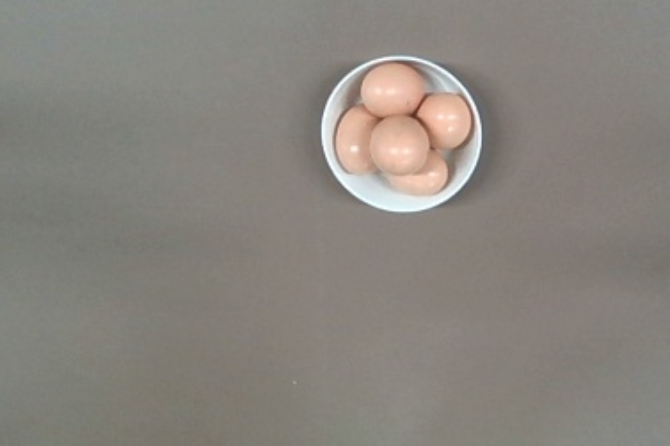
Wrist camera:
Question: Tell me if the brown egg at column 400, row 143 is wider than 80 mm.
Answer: No

